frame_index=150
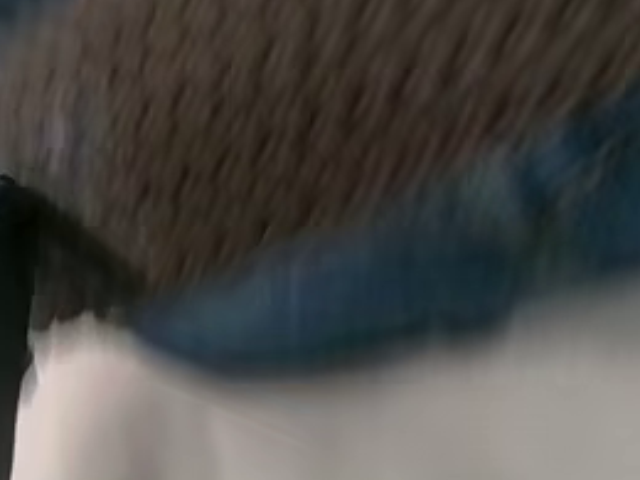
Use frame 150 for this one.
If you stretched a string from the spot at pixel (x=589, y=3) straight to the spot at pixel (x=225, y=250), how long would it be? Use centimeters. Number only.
4.1
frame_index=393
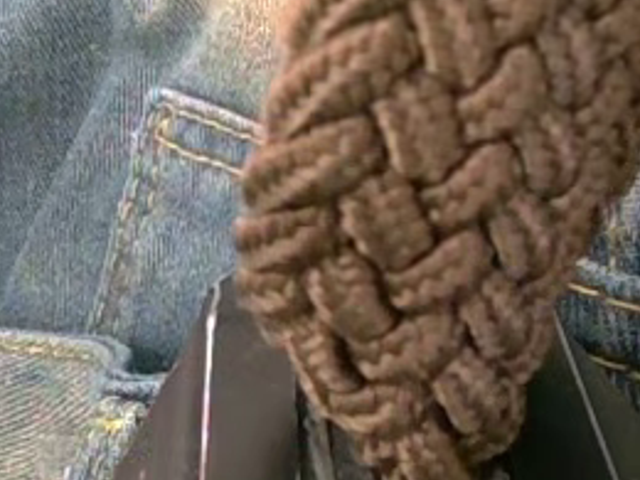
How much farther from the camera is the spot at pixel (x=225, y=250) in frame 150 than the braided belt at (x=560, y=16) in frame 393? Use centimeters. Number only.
3.9
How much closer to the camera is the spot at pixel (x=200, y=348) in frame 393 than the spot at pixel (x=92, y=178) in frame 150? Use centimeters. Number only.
2.2
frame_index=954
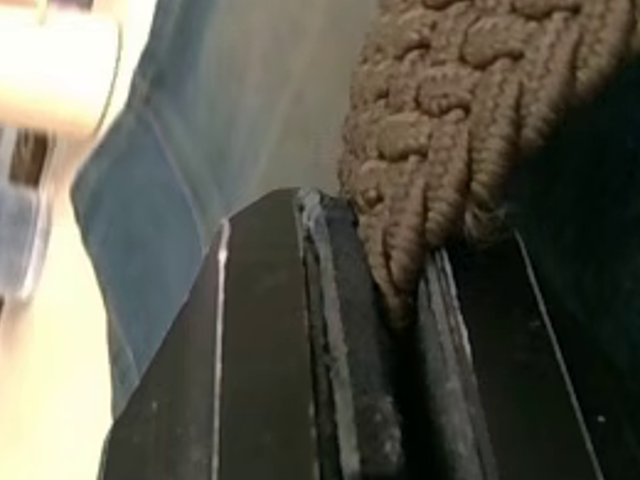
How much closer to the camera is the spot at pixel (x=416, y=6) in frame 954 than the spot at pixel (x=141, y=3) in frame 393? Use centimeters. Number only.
7.0
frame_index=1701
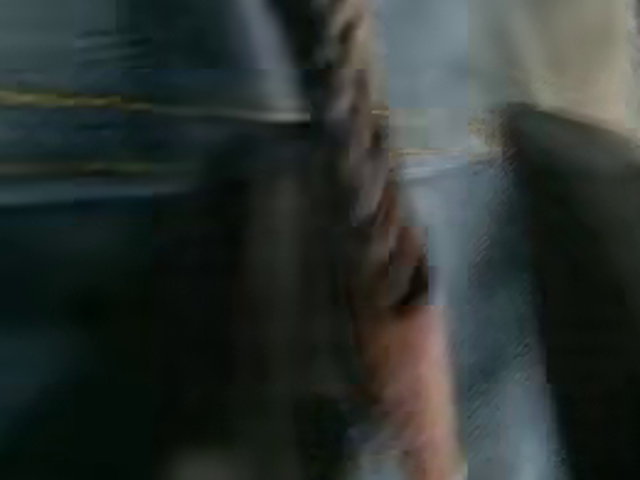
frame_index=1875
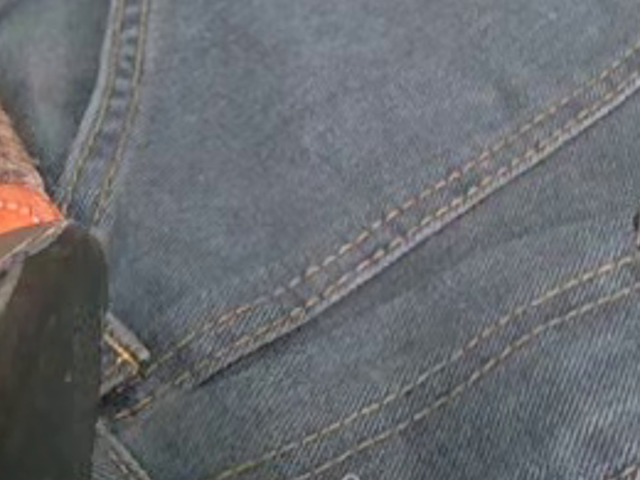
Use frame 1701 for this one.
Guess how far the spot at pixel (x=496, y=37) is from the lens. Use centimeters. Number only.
19.9
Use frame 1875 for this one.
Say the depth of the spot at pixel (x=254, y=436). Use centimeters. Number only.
19.0
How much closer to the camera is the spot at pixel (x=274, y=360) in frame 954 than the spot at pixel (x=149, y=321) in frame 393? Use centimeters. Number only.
7.3
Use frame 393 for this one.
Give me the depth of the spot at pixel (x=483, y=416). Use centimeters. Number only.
6.3
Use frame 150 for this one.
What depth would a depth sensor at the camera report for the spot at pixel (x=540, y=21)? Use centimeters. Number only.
8.5
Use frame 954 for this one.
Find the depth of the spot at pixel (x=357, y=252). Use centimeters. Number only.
7.4
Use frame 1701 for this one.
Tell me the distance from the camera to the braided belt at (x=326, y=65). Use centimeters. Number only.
8.7
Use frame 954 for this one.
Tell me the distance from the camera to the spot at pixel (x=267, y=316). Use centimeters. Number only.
6.6
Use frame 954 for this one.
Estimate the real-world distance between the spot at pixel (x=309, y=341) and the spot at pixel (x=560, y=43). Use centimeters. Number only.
2.8
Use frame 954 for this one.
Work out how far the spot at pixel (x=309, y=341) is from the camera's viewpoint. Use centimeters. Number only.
6.5
